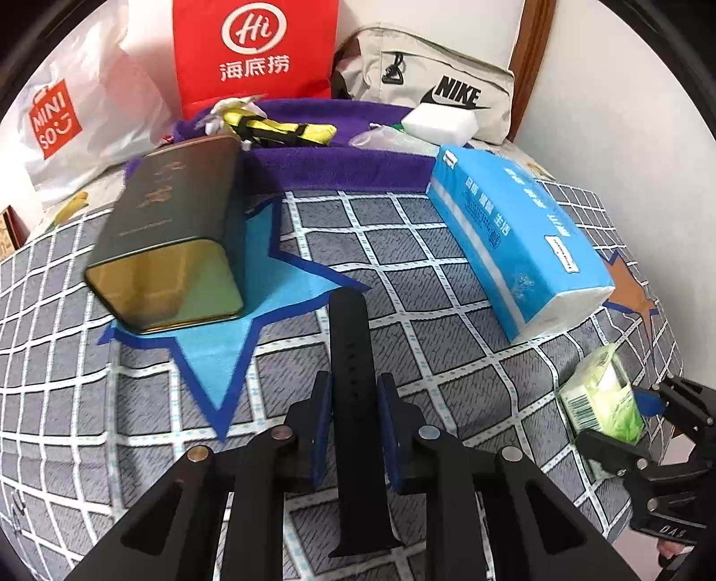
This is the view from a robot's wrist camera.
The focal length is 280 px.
Please determine whether the spot at (456, 149) is closer to the camera than the spot at (125, 399).
(1) No
(2) Yes
Answer: (1) No
Which sits in front relative to the camera, the spot at (189, 136) or the spot at (520, 292)?
(1) the spot at (520, 292)
(2) the spot at (189, 136)
Answer: (1) the spot at (520, 292)
the spot at (539, 128) further from lens than the spot at (306, 365)
(1) No
(2) Yes
Answer: (2) Yes
The spot at (369, 232) is how far from the camera?
(1) 11.8 cm
(2) 7.3 cm
(3) 19.1 cm
Answer: (3) 19.1 cm
Measure the spot at (456, 149) to the spot at (189, 136), straight line.
(1) 56.7 cm
(2) 117.7 cm
(3) 27.3 cm
Answer: (3) 27.3 cm
What's the length of the vector from the spot at (369, 232) to the spot at (125, 399)?
(1) 6.2 cm
(2) 33.1 cm
(3) 10.9 cm
(4) 19.0 cm
Answer: (4) 19.0 cm
how far away is the spot at (539, 128) from the spot at (306, 365)
(1) 76.8 cm
(2) 142.3 cm
Answer: (1) 76.8 cm
